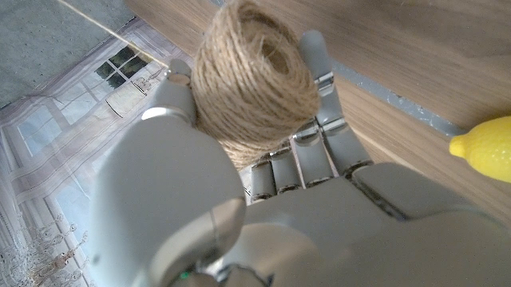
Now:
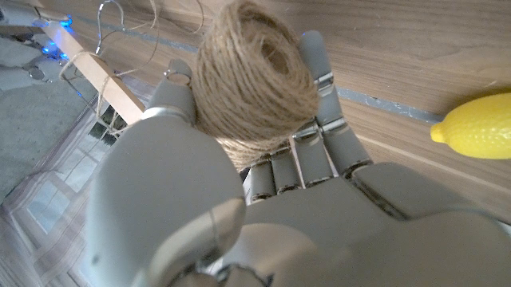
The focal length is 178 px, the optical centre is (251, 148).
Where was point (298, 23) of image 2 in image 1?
out of view
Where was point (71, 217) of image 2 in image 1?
[59, 146]
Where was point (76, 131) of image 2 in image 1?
[82, 66]
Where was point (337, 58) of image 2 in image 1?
[371, 38]
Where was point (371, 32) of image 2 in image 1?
[419, 11]
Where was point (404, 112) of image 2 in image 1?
[425, 118]
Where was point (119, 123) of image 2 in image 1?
[128, 69]
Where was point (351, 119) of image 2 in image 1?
[366, 117]
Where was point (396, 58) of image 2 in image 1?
[437, 50]
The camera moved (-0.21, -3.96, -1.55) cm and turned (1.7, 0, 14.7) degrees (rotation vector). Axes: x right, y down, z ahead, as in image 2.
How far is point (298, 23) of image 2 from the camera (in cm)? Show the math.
Same point in image 1: out of view, so can't triangulate
Depth ≈ 22.7 cm
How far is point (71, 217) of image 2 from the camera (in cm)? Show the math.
Same point in image 1: (59, 146)
Lens distortion: small, but non-square pixels can throw off triangulation
Depth ≈ 59.7 cm
